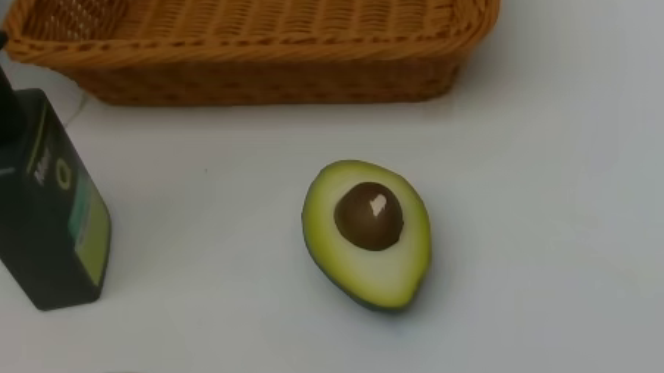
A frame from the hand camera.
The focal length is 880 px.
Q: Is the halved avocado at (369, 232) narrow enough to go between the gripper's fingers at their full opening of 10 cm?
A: Yep
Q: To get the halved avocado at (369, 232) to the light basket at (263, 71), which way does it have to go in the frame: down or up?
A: Up
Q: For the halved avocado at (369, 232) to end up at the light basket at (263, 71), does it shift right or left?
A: Left
